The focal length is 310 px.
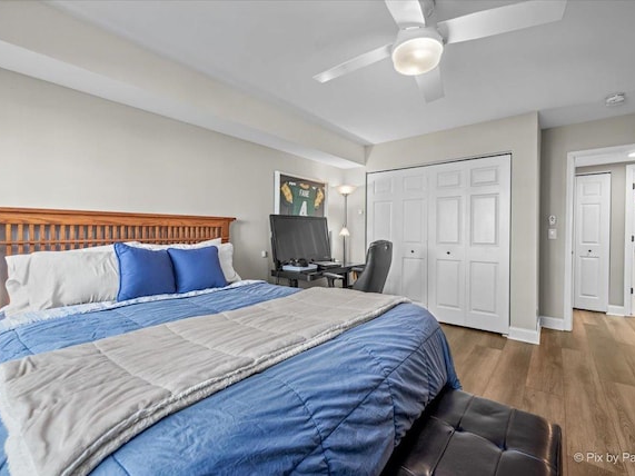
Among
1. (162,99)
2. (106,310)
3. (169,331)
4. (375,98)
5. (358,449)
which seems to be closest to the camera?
(358,449)

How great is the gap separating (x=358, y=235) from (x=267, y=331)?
3615mm

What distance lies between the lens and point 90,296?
6.41 ft

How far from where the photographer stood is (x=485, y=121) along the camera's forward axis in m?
3.56

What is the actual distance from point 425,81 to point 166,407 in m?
2.24

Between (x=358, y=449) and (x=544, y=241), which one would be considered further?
(x=544, y=241)

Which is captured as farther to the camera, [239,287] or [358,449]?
[239,287]

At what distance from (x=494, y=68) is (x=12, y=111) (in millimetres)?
3472

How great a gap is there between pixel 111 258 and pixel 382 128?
125 inches

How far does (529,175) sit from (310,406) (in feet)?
11.6

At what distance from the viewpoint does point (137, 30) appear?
202cm

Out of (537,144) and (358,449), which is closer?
(358,449)

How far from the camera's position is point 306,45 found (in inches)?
84.3

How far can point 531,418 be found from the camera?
126cm

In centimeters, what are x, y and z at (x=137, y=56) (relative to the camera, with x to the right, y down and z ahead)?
(-128, -129, 220)

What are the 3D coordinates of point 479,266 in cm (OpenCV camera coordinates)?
(195, 34, 364)

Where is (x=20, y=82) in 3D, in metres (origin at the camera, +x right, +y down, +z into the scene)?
(-1.99, -1.04, 2.09)

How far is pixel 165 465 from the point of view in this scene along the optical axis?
0.63 metres

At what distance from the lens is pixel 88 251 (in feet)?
6.80

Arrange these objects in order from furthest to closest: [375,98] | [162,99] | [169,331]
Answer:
[375,98], [162,99], [169,331]

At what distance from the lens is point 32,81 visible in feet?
7.00

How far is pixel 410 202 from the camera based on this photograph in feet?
13.8

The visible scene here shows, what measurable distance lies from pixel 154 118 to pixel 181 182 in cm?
60
